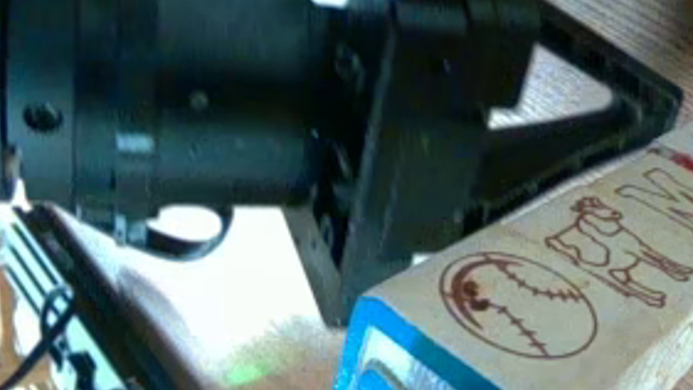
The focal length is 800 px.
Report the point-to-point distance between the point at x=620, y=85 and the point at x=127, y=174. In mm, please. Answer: 118 millimeters
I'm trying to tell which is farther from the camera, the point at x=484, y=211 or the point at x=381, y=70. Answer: the point at x=484, y=211
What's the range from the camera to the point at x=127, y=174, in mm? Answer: 151 millimeters
